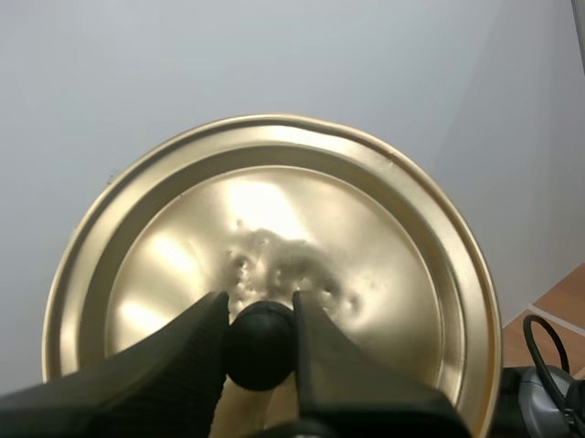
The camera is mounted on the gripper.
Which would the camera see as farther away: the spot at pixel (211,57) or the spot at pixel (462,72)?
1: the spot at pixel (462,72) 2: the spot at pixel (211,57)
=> 1
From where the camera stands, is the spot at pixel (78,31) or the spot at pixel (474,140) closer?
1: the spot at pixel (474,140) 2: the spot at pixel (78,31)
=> 2
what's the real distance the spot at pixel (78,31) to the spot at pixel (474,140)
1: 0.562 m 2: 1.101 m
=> 1
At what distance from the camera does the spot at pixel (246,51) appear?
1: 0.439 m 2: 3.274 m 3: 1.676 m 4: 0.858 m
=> 1
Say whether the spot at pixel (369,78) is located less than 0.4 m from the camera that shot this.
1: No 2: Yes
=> 1
